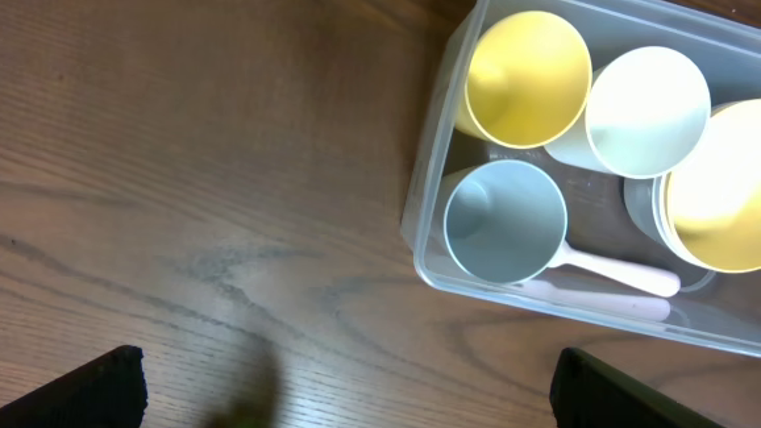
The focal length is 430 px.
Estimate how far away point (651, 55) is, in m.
0.248
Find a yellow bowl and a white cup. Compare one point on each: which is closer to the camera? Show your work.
Yellow bowl: at (712, 199), depth ≈ 33.4 cm
White cup: at (633, 134), depth ≈ 26.9 cm
Depths: 26.9 < 33.4
Answer: white cup
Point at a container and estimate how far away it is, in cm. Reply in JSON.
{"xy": [624, 21], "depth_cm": 24.9}
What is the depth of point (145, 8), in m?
0.304
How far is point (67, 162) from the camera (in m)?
0.314
